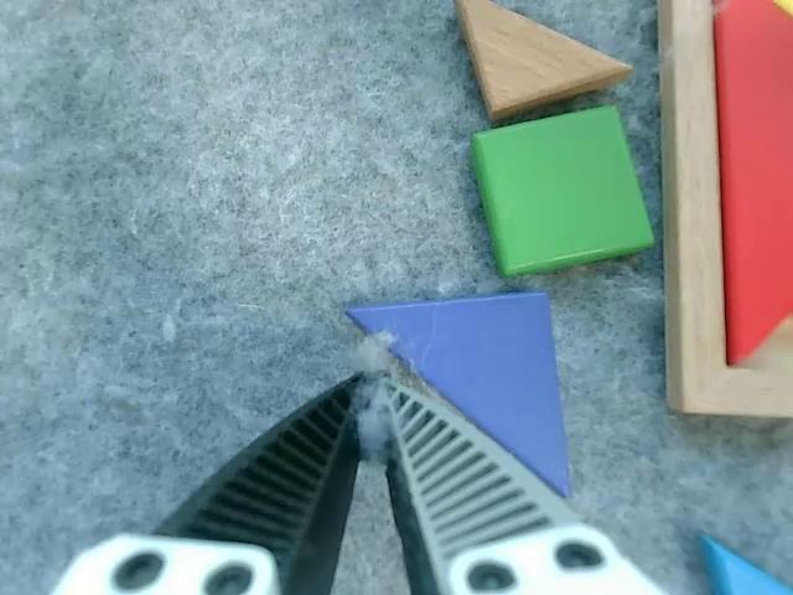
How distant is the dark blue triangle @ (x=483, y=365) from the tan triangle @ (x=533, y=60)? Round it.
Answer:
7 cm
Could you tell me the width of the green square? Round it.
Answer:
4 cm
